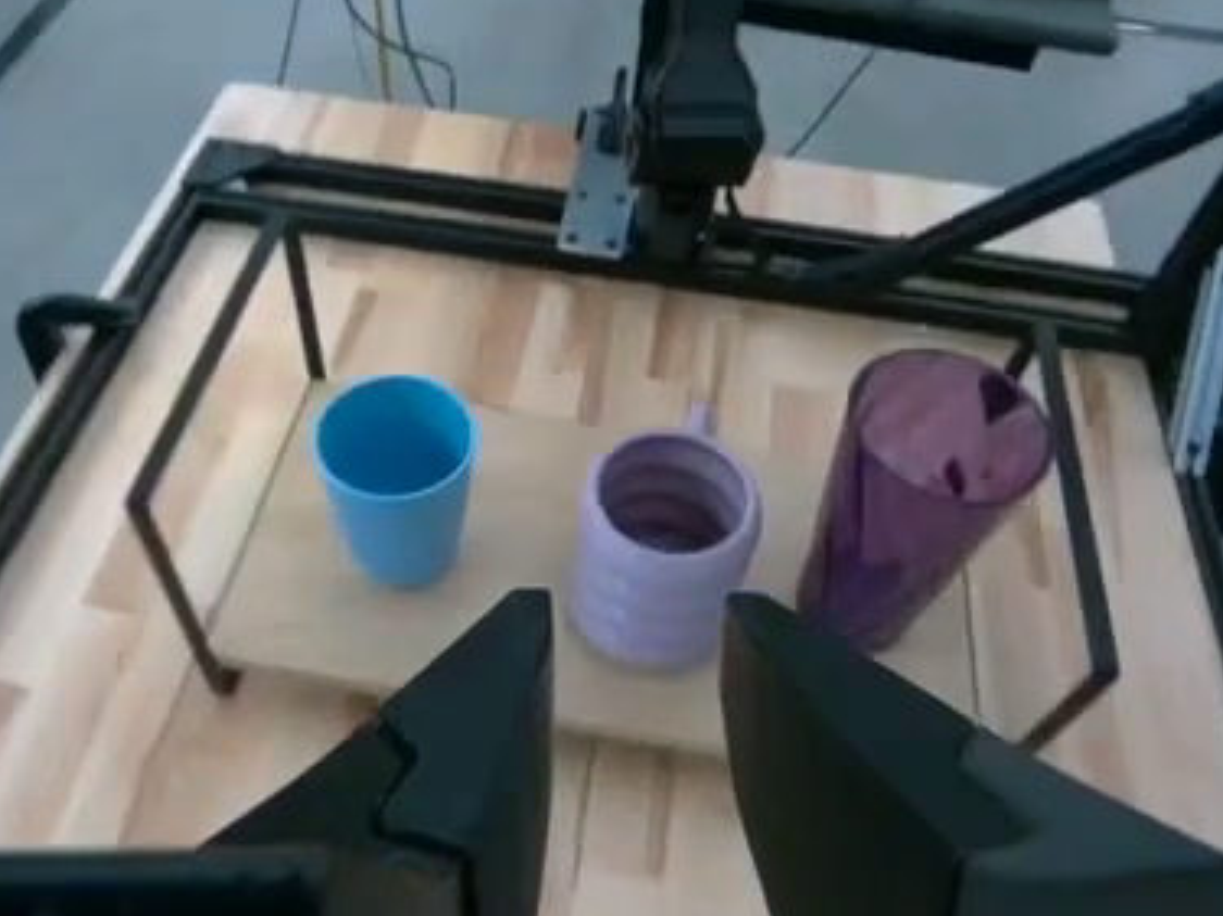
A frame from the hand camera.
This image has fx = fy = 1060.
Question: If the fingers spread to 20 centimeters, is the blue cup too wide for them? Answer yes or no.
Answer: no

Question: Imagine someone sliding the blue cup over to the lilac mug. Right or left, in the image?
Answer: right

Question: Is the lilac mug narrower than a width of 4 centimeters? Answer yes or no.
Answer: no

